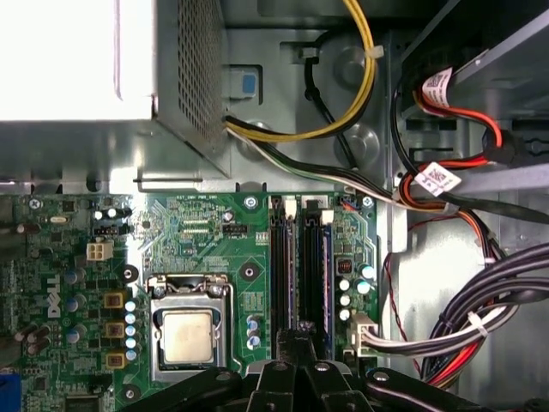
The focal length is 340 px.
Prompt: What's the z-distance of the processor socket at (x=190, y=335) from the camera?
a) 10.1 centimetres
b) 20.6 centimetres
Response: b)

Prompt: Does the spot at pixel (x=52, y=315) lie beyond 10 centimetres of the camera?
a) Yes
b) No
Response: a)

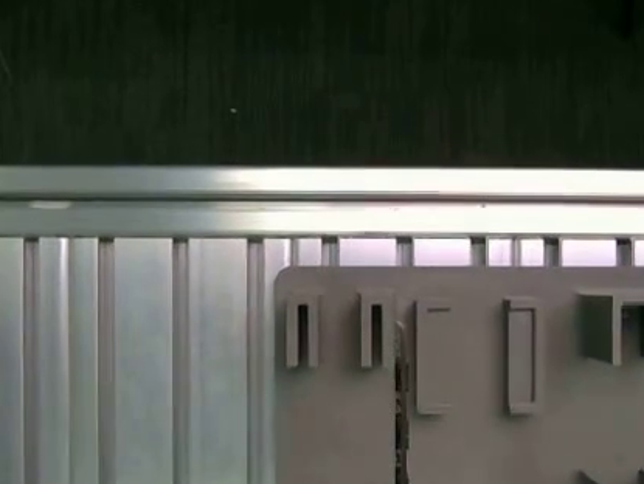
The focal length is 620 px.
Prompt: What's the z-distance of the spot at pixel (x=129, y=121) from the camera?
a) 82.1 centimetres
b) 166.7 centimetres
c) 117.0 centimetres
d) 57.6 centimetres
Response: c)

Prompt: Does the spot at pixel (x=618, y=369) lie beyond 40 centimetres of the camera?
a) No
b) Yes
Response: a)

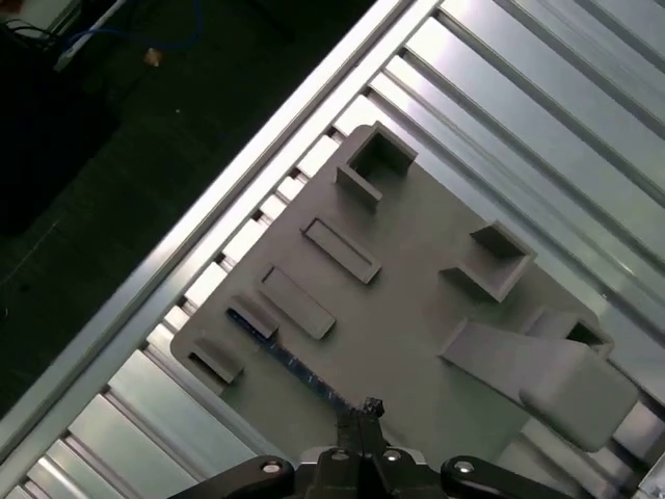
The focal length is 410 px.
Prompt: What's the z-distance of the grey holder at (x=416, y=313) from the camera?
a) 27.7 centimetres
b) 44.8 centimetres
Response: a)

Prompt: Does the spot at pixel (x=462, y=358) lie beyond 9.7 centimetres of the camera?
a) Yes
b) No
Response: a)

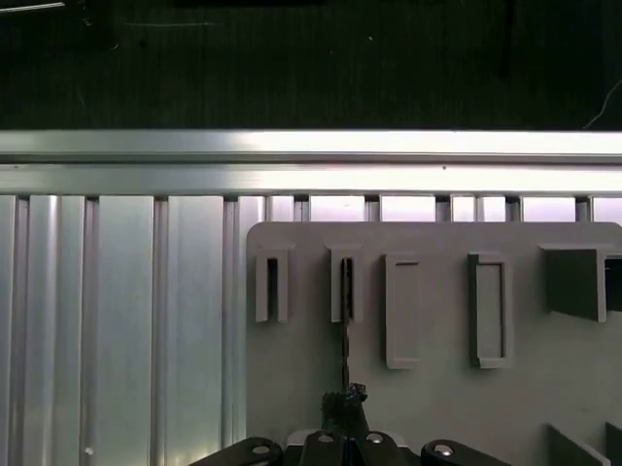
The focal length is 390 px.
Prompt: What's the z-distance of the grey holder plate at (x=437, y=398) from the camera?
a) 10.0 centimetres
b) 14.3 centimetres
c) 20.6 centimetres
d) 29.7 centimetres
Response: c)

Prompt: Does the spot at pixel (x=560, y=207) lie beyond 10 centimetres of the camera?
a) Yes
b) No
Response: a)

